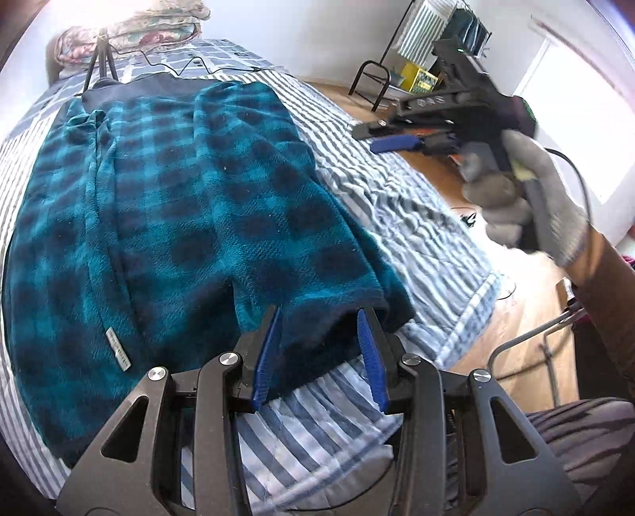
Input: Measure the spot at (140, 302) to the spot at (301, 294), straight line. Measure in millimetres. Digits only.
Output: 137
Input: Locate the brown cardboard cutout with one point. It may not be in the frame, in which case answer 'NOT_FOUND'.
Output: NOT_FOUND
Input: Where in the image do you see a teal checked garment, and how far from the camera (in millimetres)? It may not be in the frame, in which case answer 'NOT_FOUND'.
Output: (166, 206), 221 millimeters
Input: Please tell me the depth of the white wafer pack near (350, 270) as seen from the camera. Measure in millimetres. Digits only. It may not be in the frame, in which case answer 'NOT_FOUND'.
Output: NOT_FOUND
